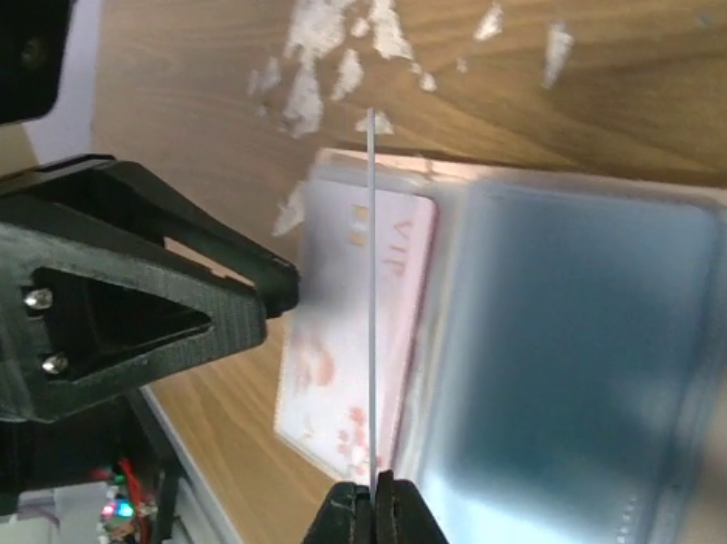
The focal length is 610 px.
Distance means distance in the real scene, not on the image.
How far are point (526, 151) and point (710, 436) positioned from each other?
0.073 metres

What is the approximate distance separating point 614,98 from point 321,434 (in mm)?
128

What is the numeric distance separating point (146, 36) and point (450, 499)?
1.298 feet

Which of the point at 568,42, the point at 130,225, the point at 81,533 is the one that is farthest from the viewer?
the point at 81,533

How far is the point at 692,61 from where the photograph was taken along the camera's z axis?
112mm

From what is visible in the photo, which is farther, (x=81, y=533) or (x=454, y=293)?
(x=81, y=533)

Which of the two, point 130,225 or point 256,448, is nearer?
point 130,225

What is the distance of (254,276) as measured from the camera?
0.629 ft

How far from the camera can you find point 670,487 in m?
0.108

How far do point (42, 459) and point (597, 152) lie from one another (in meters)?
0.370

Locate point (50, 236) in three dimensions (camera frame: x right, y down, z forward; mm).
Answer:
(-82, -9, 160)

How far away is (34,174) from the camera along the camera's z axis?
196 millimetres

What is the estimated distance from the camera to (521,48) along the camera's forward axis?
0.480 feet

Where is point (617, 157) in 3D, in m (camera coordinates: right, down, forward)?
(0.052, -0.023, 0.123)

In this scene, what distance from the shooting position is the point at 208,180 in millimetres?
317

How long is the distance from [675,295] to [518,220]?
0.137ft

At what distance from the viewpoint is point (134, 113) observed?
449mm

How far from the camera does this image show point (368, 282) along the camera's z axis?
0.578 feet

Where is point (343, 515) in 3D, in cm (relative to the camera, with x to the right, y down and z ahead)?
(-0.3, 3.2, 7.8)

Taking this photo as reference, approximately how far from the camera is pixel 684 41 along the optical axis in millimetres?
113

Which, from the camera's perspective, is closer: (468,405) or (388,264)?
(468,405)

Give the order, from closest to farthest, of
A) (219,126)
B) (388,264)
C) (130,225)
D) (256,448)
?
(388,264) → (130,225) → (256,448) → (219,126)
